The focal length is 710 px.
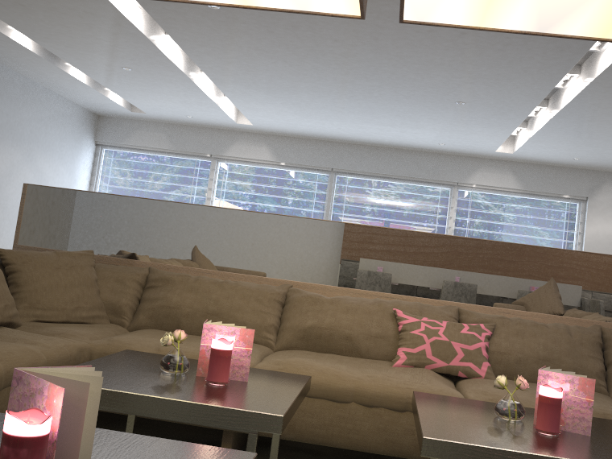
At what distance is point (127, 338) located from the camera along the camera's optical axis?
2.89m

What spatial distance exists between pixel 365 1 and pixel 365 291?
1.39 meters

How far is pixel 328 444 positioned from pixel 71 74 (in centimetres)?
648

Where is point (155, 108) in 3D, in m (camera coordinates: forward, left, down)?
(9.35, 1.99, -1.60)

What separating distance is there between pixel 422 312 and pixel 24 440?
240cm

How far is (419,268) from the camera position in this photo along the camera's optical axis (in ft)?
11.5

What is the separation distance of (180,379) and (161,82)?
20.1ft

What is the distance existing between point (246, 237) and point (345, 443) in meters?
1.28

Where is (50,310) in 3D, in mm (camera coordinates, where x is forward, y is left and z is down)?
(3046, 1075, 339)

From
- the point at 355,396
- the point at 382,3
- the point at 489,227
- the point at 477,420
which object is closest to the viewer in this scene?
the point at 477,420

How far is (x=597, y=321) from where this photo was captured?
3396 mm

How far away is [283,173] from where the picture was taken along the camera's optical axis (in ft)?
33.9

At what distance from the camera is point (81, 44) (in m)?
6.58

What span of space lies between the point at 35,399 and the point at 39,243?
278cm

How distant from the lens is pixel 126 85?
8154mm

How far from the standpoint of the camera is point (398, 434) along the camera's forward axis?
2.64 meters

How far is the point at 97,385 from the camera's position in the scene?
3.95ft

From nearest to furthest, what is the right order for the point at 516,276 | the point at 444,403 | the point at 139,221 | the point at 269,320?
the point at 444,403 < the point at 269,320 < the point at 516,276 < the point at 139,221

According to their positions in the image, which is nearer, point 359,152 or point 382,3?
point 382,3

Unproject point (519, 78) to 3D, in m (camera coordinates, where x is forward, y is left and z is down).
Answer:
(5.81, -1.77, -1.25)

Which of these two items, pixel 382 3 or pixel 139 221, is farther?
pixel 382 3

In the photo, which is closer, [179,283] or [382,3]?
[179,283]

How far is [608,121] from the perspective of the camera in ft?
22.5
